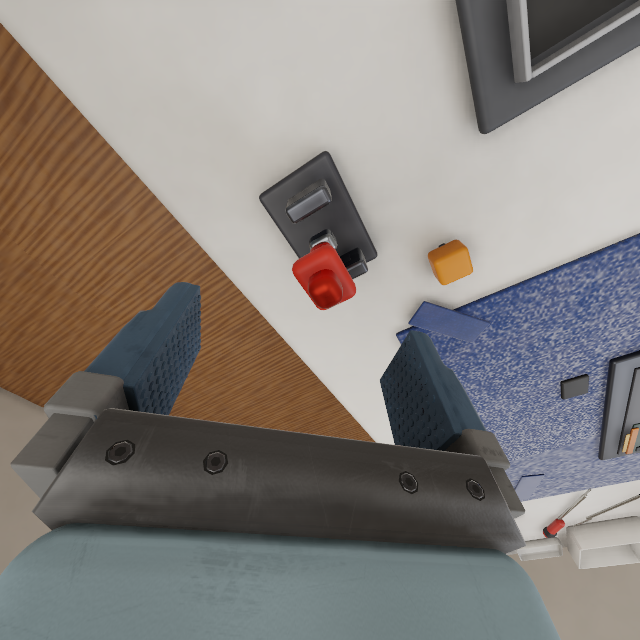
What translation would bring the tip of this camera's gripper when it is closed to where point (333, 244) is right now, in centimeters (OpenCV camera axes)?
(1.7, -6.1, 5.4)

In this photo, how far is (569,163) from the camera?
0.197 metres

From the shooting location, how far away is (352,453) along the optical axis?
0.064 meters

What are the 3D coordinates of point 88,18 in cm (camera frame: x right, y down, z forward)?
(-12.8, -16.7, 15.0)

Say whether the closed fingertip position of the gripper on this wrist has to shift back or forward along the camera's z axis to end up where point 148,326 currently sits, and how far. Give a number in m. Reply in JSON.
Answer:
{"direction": "back", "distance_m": 0.045}

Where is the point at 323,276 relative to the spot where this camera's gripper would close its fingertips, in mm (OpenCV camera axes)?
(10, -31, 4)

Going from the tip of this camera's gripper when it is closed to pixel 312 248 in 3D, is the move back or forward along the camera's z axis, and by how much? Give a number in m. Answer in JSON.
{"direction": "forward", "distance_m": 0.038}

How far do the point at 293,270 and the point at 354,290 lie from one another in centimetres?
3.5

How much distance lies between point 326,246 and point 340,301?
0.029 meters

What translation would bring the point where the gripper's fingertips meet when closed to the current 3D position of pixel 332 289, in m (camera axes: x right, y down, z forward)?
(0.014, -0.024, 0.002)

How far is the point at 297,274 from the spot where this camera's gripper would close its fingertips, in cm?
3.5

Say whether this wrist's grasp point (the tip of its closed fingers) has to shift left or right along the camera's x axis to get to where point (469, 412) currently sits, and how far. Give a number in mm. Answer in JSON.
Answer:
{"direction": "right", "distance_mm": 60}

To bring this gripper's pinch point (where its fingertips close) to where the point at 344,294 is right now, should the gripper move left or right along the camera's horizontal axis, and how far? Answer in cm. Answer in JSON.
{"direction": "right", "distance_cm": 2.2}

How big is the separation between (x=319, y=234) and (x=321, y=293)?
69 millimetres

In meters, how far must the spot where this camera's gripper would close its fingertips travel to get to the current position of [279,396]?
1.507

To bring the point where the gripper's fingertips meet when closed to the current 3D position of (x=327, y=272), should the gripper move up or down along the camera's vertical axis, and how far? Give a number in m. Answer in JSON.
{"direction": "up", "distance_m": 0.033}

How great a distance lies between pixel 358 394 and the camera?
36.0 centimetres

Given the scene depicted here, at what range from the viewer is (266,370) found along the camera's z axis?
4.660 feet

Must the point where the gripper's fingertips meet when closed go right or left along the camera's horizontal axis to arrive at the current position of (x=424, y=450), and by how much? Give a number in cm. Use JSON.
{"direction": "right", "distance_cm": 3.5}

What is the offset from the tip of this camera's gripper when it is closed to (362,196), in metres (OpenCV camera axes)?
(0.041, -0.104, 0.078)
